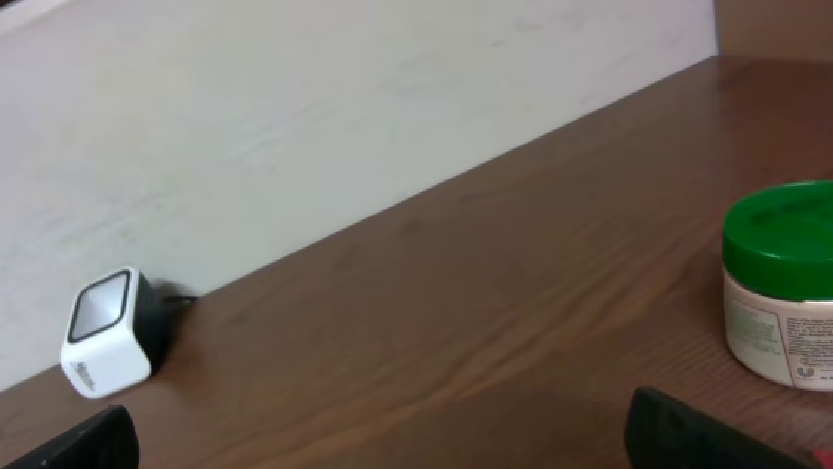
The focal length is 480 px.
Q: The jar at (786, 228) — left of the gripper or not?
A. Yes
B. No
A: B. No
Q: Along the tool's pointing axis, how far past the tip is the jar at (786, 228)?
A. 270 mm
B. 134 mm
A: B. 134 mm
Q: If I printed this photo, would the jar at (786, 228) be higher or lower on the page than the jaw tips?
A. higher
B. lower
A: A. higher
